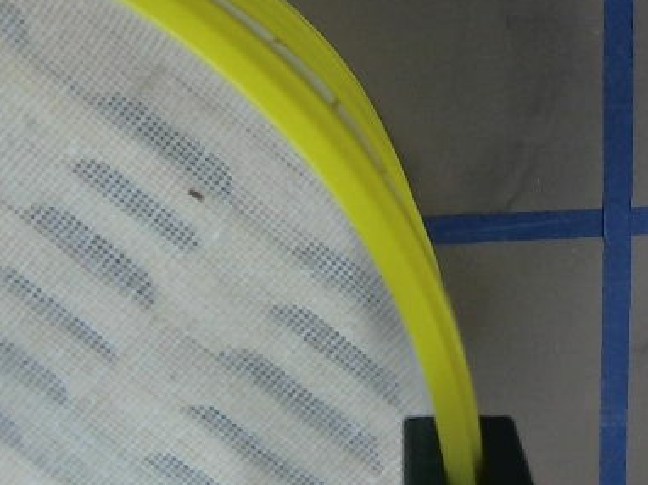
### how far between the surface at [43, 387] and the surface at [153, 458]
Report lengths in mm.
About 29mm

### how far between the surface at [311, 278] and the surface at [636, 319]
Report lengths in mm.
About 156mm

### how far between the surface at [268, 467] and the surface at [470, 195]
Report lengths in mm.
About 121mm

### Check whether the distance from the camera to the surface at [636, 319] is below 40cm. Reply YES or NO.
YES

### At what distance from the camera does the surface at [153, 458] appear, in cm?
About 18.2cm

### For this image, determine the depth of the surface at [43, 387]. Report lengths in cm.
About 18.3cm

